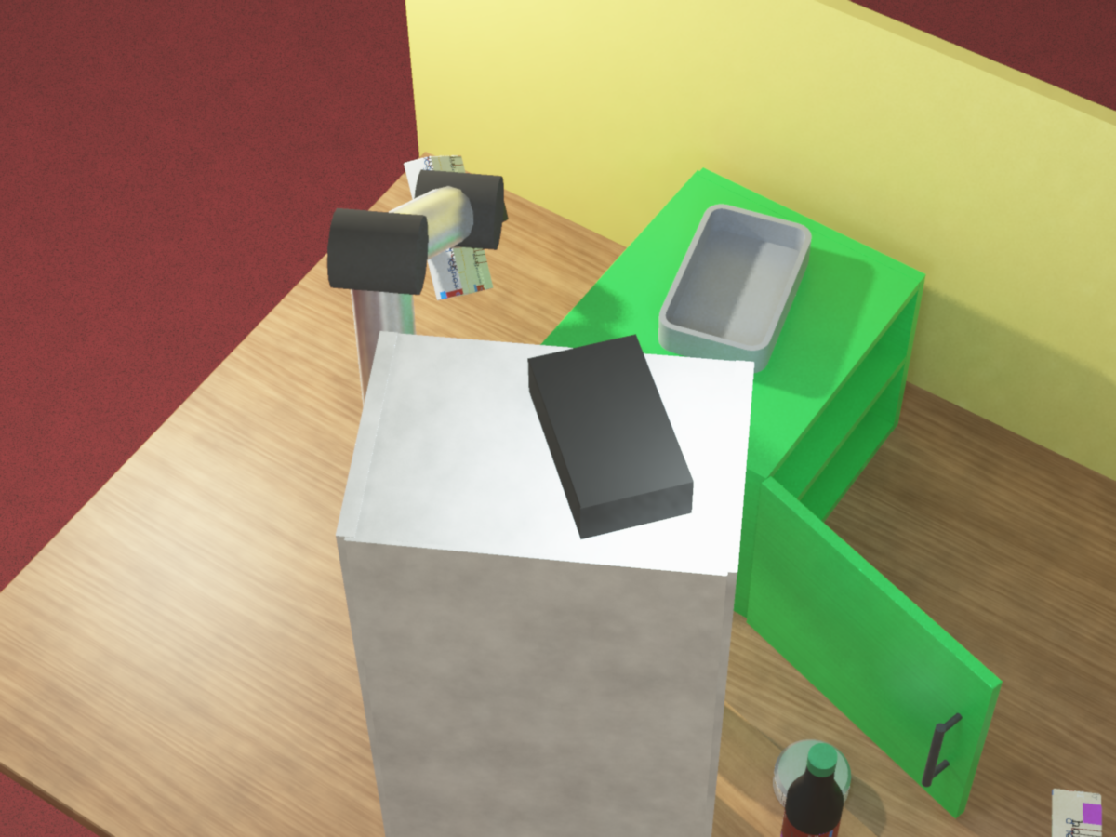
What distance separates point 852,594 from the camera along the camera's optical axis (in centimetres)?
230.5

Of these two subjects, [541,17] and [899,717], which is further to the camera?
[541,17]

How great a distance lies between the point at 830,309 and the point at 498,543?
34.60 inches

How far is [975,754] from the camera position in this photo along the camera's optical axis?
2283 millimetres

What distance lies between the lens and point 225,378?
279.5 cm

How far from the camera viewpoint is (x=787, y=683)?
2.509m

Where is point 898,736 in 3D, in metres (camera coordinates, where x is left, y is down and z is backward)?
(-0.378, 0.352, -2.398)

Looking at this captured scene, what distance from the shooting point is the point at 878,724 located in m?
2.424

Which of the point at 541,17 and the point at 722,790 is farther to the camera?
the point at 541,17

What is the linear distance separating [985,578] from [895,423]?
0.242 meters

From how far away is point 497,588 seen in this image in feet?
5.713

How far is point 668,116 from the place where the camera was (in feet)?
8.812

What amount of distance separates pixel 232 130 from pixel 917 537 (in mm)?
1922

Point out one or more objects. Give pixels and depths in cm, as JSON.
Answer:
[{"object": "tray", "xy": [735, 286], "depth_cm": 249.7}]

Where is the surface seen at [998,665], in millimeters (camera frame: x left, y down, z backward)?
(-513, 288, -2520)

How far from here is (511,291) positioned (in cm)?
287.8

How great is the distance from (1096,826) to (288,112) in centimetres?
229.2

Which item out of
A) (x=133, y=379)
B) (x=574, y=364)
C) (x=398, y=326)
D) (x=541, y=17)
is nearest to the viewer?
(x=574, y=364)
